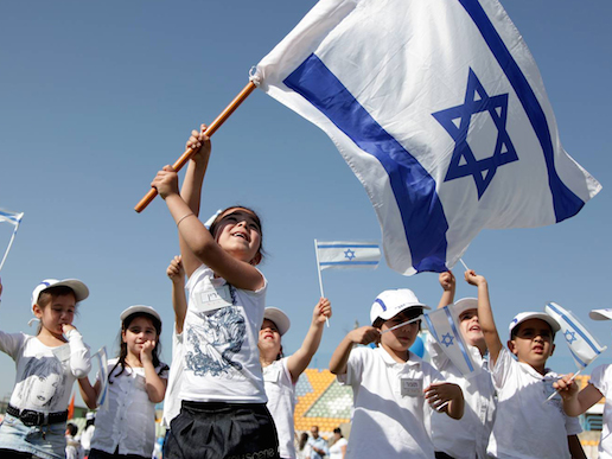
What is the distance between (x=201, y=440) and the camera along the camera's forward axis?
116 inches

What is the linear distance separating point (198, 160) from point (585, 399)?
3.48 meters

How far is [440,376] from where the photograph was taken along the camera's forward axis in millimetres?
5249

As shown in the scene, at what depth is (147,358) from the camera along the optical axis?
553 cm

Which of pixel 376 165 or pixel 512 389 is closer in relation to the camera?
pixel 376 165

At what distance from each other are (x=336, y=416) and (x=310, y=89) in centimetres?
2612

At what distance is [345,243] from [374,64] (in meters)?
1.55

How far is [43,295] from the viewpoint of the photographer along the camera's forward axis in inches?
217

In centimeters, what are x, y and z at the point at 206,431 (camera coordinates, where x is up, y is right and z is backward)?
(-91, -45, -296)

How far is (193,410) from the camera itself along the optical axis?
3.05 m

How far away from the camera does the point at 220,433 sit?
295 cm

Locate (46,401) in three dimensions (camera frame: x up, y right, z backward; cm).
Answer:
(-132, -199, -498)

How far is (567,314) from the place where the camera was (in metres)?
5.28

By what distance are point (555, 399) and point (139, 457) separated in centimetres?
342

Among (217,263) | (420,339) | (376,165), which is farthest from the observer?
(420,339)

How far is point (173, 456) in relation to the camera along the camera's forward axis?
9.82ft

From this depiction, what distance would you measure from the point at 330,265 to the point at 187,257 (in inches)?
84.6

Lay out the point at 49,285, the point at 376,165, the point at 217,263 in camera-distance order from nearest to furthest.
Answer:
the point at 217,263 < the point at 376,165 < the point at 49,285

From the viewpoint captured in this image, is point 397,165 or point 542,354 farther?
point 542,354

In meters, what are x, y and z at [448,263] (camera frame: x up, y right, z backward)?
(-0.25, 1.02, -4.78)

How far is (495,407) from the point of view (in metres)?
5.75

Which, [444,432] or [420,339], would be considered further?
[420,339]

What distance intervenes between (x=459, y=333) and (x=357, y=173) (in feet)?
5.12
